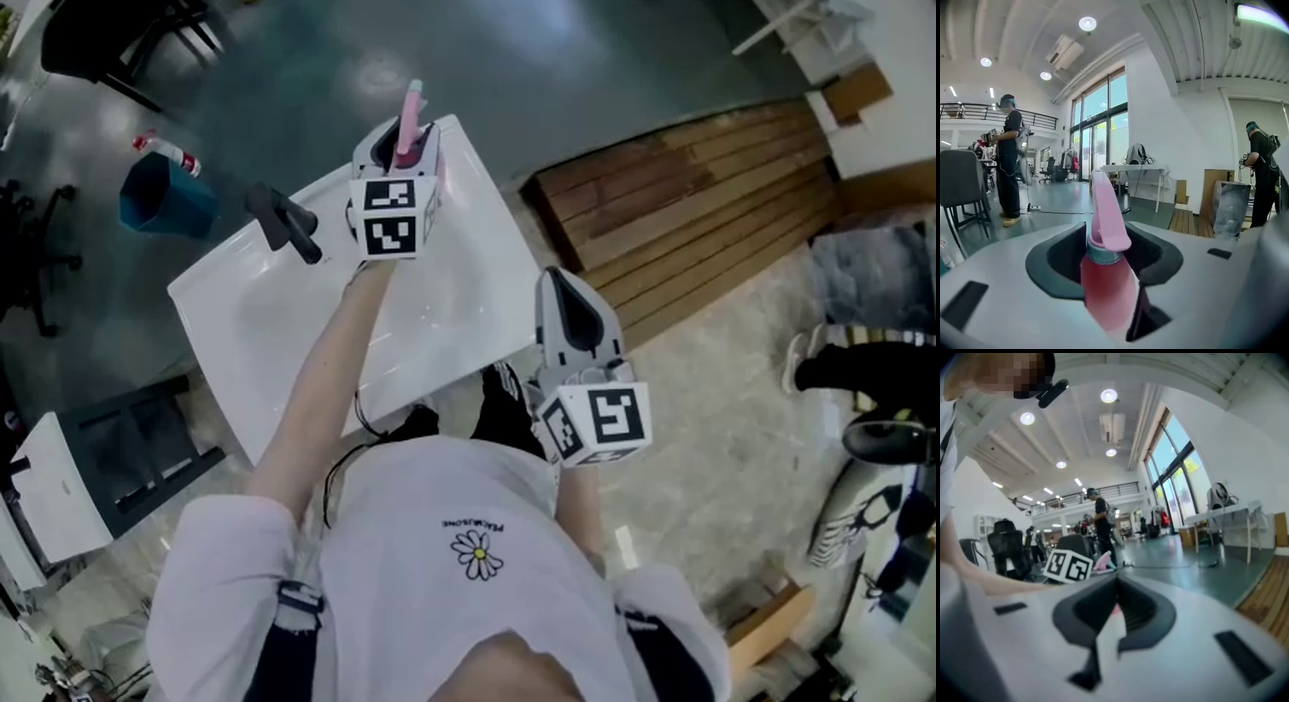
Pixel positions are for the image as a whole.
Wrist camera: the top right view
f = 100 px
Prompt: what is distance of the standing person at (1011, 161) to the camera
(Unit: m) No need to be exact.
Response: 0.81 m.

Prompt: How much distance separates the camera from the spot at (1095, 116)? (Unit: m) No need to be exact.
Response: 3.58 m.

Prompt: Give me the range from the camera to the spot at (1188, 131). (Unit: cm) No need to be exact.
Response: 181 cm.

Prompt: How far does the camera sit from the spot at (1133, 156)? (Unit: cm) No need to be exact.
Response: 176 cm.

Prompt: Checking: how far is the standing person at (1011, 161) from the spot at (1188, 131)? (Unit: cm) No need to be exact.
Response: 293 cm.

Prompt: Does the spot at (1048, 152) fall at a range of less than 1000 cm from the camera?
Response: Yes.

